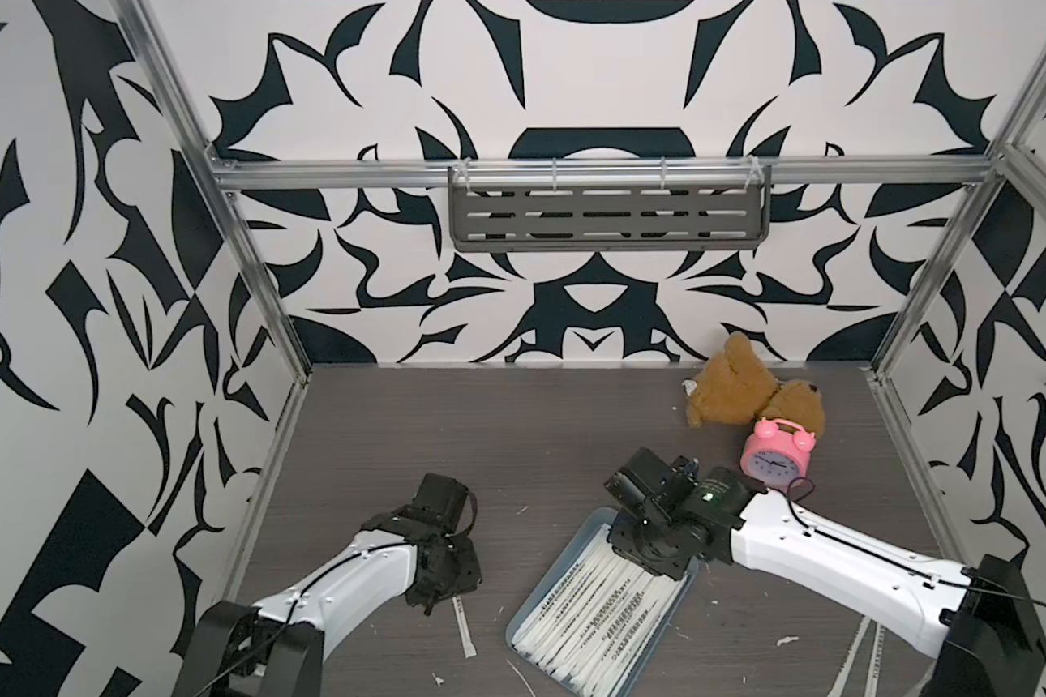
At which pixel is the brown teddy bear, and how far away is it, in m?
(738, 386), 1.079 m
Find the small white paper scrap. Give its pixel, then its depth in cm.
(527, 683), 85.0 cm
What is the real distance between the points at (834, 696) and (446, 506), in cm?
58.9
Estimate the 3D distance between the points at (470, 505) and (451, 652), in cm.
24.2
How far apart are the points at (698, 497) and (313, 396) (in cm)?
88.3
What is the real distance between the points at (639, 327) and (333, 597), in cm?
84.0
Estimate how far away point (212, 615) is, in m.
0.46
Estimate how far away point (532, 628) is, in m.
0.89
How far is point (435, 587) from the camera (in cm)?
78.0
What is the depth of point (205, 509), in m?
0.96
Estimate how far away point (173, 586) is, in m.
0.90
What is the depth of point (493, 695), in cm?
84.5
